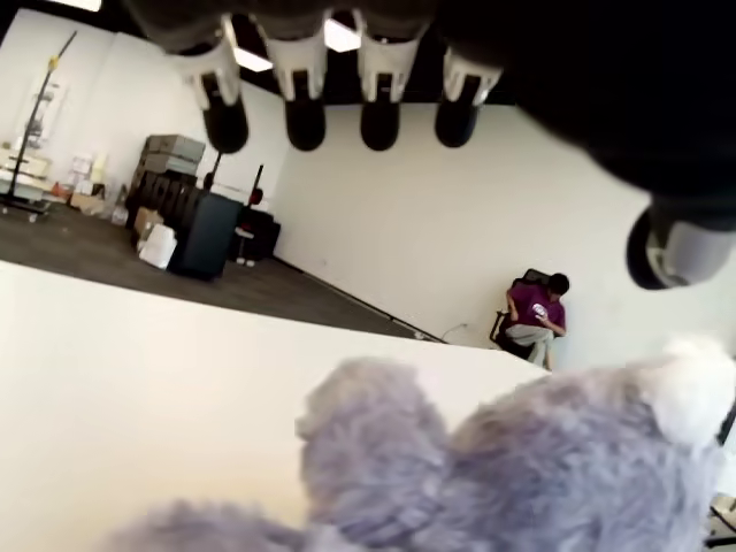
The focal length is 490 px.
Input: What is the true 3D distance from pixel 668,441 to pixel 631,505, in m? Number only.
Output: 0.023
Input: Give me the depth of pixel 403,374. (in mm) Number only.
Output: 149
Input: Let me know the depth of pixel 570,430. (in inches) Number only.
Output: 4.3
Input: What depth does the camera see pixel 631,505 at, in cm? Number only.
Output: 9.0
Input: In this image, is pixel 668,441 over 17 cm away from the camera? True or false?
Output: False.
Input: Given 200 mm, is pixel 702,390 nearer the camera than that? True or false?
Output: True.
